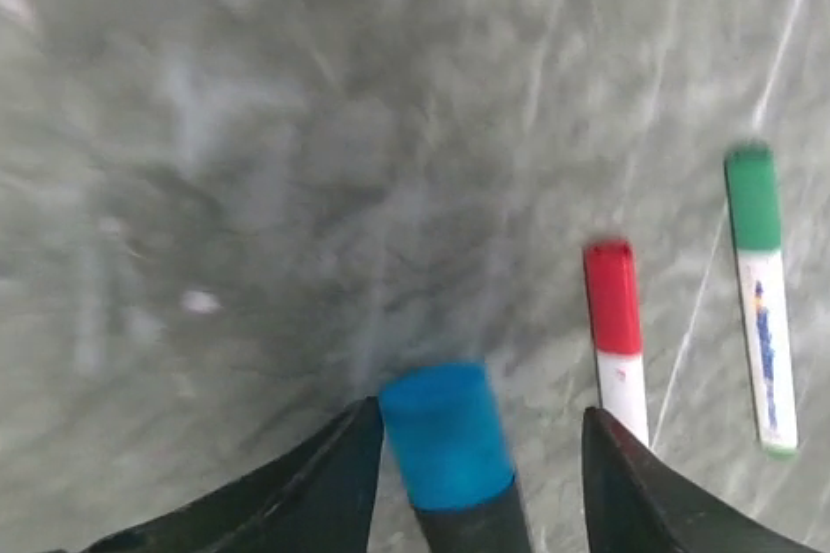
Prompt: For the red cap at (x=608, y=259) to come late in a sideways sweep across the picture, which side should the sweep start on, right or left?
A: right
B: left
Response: B

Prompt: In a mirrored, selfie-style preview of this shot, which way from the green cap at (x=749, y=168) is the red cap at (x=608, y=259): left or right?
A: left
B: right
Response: B

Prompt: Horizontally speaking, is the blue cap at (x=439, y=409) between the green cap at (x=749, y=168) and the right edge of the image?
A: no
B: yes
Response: A

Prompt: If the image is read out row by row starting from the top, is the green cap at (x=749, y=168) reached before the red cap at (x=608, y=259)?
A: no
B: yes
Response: B

